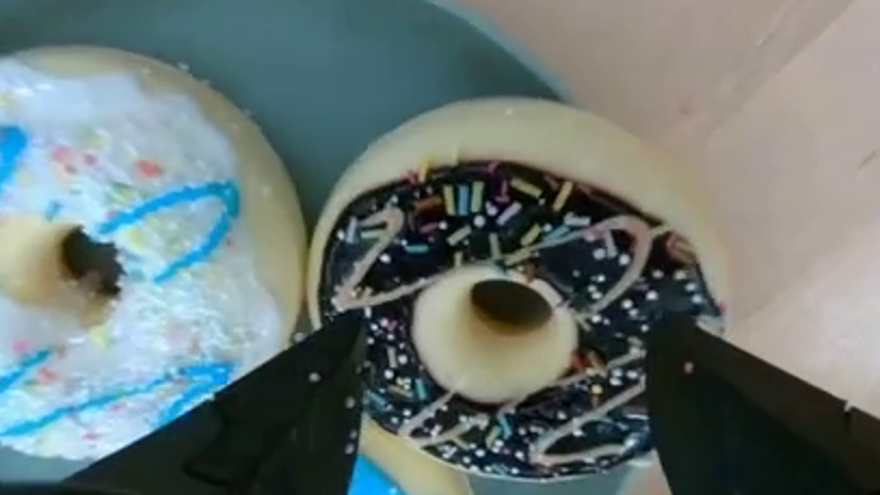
Give the two-axis move, ignoring depth, that centers the gripper on the white donut near (68, 253). Round it.

That's 8 cm left and 1 cm up.

After going 4 cm forward, am I still short of the white donut near (68, 253)? True or false?

False

I want to know how far the chocolate donut near (504, 318) is from the camera. Round it.

Roughly 13 cm from the viewpoint.

